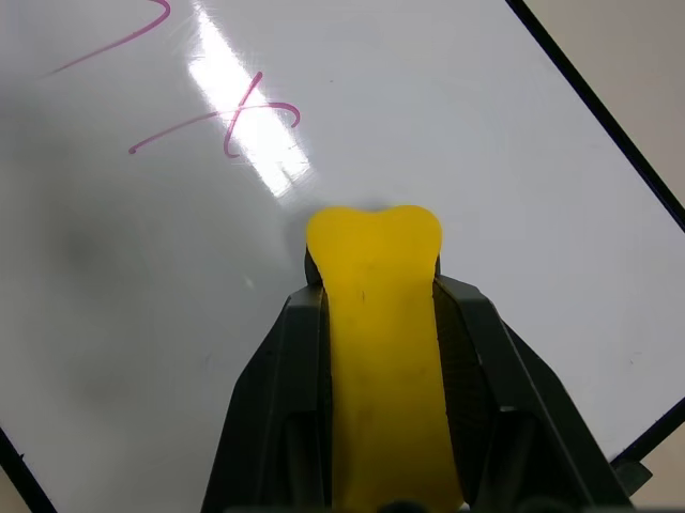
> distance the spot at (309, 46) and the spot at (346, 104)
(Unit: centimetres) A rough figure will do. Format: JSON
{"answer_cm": 2}
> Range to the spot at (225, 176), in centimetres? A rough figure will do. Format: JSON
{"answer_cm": 13}
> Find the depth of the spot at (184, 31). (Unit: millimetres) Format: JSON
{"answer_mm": 131}
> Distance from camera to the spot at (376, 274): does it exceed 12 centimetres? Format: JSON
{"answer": false}
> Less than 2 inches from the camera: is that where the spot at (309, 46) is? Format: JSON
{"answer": false}
